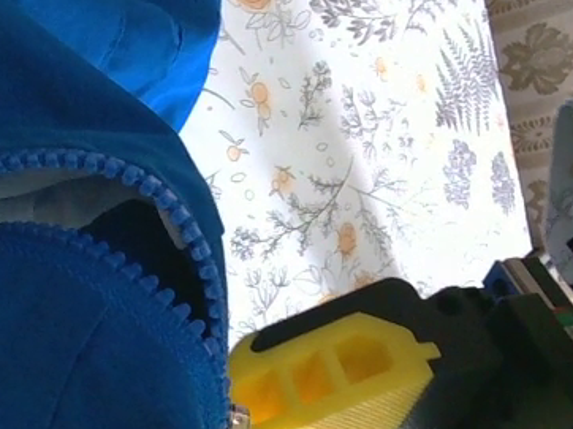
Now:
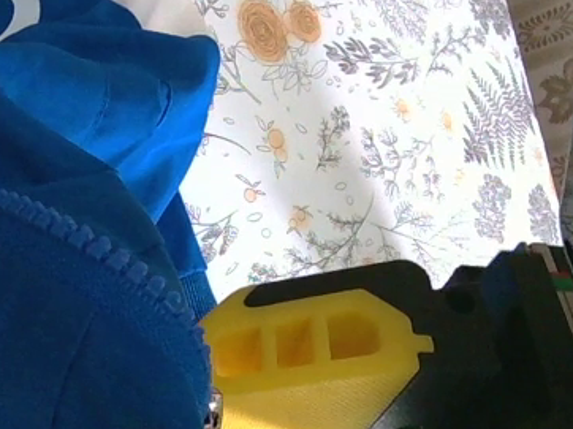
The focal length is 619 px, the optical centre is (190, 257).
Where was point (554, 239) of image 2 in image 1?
[513, 208]
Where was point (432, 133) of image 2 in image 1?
[408, 95]
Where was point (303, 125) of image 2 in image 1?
[286, 80]
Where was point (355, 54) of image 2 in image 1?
[337, 6]
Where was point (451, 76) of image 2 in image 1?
[426, 36]
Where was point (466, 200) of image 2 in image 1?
[436, 165]
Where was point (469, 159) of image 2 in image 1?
[440, 122]
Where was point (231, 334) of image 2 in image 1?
moved
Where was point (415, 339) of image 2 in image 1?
moved
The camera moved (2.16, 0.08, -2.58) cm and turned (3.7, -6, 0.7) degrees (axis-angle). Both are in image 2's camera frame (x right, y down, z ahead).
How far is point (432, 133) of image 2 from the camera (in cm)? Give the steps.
In image 1: (408, 95)
Lens distortion: small
Without the rotation = (408, 95) rotated by (-3.7, 6, -0.7) degrees = (478, 128)
Disparity in x = 478 - 432 = 46 px
Pixels from centre = 478 - 190 = 288 px
Depth = (focal length * move right - pixels from centre * move ahead) / disparity = (619 * 2.16 - 288 * (-2.58)) / 46 = (1337.04 - (-743.04)) / 46 = 2080.08 / 46 = 45.2 cm
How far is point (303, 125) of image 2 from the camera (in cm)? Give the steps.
In image 1: (286, 80)
Lens distortion: small
Without the rotation = (286, 80) rotated by (-3.7, 6, -0.7) degrees = (350, 118)
Disparity in x = 350 - 303 = 47 px
Pixels from centre = 350 - 190 = 160 px
Depth = (focal length * move right - pixels from centre * move ahead) / disparity = (619 * 2.16 - 160 * (-2.58)) / 47 = (1337.04 - (-412.8)) / 47 = 1749.84 / 47 = 37.2 cm
